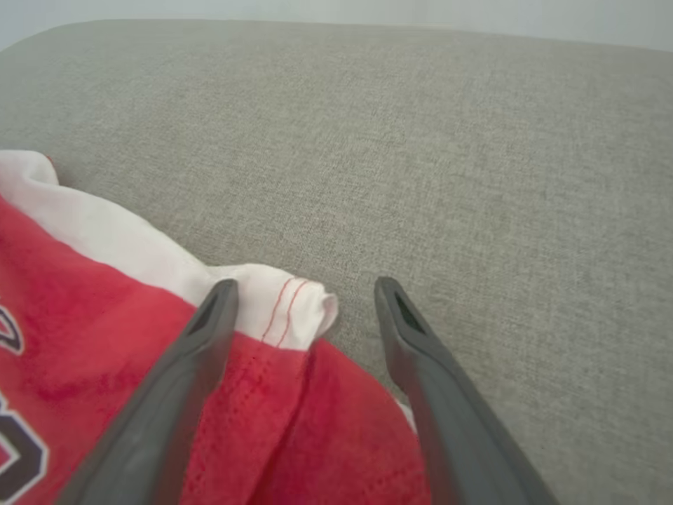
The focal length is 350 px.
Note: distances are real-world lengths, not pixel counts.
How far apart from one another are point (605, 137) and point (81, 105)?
31.0cm

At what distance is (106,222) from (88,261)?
0.018 m

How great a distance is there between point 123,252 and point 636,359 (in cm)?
17.0

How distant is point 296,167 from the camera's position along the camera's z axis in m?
0.164

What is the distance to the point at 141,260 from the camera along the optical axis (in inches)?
4.71

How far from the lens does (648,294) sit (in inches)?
4.31

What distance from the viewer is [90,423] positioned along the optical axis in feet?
0.273

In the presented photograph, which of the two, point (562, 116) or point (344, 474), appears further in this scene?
point (562, 116)

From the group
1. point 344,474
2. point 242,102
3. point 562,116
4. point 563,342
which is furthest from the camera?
point 242,102

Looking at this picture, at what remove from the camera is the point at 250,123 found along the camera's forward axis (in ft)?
0.628

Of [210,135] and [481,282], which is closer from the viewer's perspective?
[481,282]

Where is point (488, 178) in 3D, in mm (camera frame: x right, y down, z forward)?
(63, -30, 148)

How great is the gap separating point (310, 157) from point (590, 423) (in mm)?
144

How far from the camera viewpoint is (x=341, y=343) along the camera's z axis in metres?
0.109

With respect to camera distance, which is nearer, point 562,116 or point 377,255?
point 377,255

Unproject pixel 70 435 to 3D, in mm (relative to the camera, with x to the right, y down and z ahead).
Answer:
(-67, 46, 78)

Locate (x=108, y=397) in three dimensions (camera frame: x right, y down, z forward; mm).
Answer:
(-63, 39, 87)

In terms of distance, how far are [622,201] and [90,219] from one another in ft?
0.679

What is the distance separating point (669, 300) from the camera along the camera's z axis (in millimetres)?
108

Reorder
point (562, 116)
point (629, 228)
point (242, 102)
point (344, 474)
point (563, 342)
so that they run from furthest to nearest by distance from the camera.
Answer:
point (242, 102), point (562, 116), point (629, 228), point (563, 342), point (344, 474)

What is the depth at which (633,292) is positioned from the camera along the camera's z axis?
0.362ft

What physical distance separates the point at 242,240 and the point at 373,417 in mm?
86

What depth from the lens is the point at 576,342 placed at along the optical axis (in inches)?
4.03
